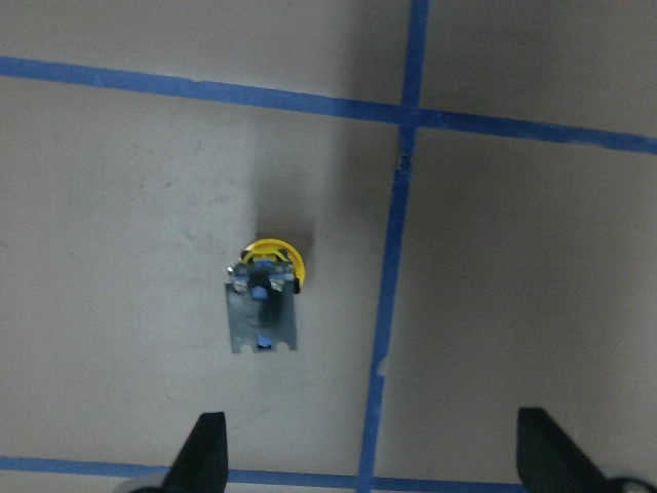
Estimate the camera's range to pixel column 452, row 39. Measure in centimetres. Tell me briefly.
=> 26.2 cm, roughly.
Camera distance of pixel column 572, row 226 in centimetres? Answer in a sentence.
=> It's about 29.0 cm away.
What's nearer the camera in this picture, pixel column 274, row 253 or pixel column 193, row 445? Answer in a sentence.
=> Pixel column 193, row 445 is nearer the lens.
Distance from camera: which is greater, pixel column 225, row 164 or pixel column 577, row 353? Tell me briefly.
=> Pixel column 577, row 353, I'd say.
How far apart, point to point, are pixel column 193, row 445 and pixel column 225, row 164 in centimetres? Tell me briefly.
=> About 17.6 cm.
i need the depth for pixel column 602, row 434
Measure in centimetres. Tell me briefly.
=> 32.5 cm.
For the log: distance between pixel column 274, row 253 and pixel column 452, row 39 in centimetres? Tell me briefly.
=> 15.2 cm
